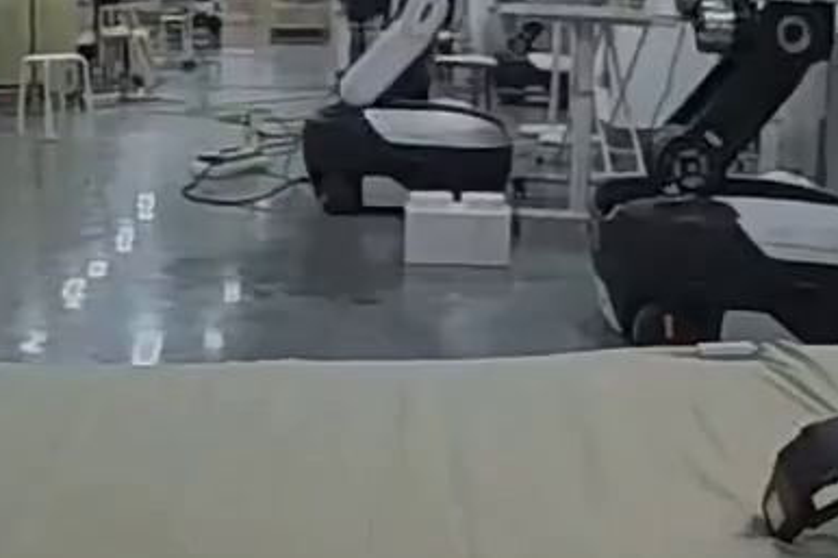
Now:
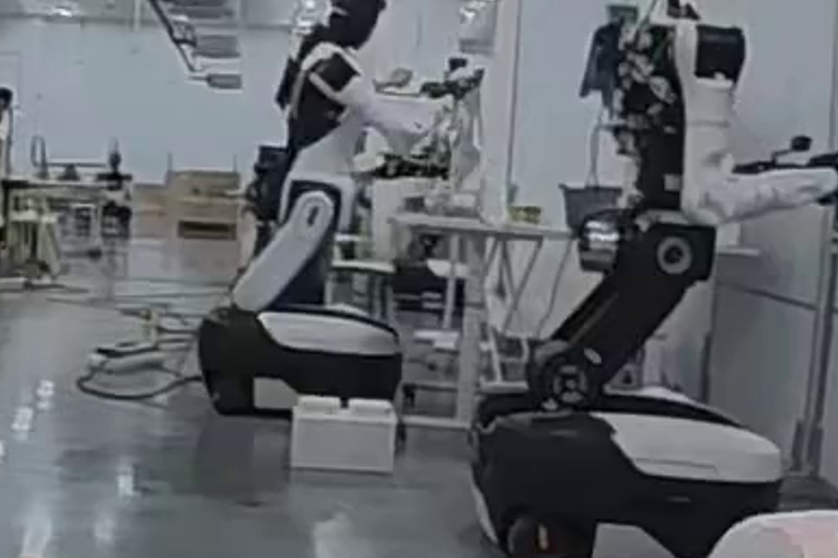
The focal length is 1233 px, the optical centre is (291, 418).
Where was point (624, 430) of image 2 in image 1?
[749, 215]
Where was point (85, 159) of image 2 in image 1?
out of view
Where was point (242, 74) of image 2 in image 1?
out of view
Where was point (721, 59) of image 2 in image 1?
out of view
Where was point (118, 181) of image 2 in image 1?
out of view
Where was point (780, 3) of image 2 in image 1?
out of view
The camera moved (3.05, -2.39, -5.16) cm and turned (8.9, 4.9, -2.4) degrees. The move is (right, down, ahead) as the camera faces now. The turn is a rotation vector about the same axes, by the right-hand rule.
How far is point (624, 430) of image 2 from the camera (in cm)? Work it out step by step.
Same point in image 1: (749, 215)
Lens distortion: too large to triangulate
Depth by eye: about 264.1 cm
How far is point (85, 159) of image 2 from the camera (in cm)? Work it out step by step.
Same point in image 1: out of view, so can't triangulate
Depth by eye: about 726.5 cm
